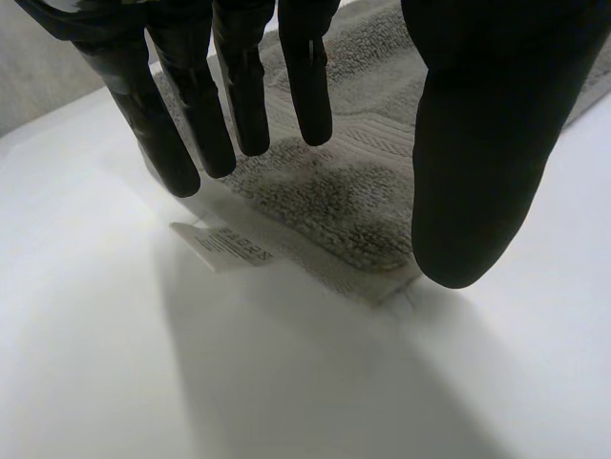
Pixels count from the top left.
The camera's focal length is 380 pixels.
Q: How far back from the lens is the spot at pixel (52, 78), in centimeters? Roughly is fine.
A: 61cm
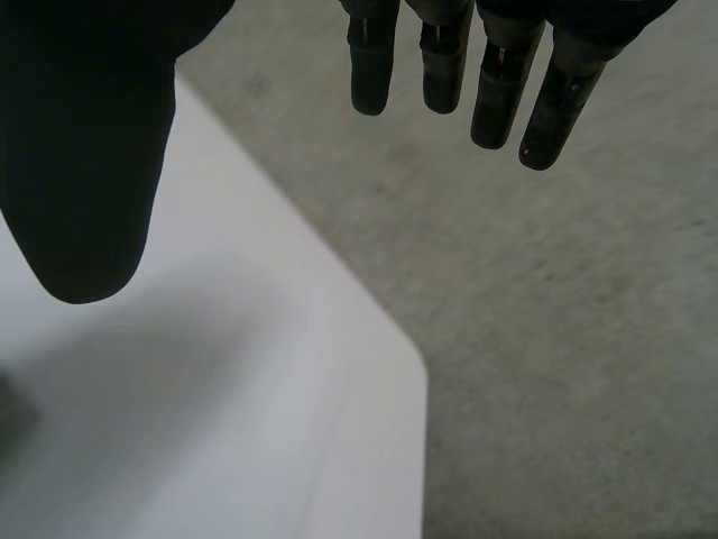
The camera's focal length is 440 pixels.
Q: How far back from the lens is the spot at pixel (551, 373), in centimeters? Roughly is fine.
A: 63cm
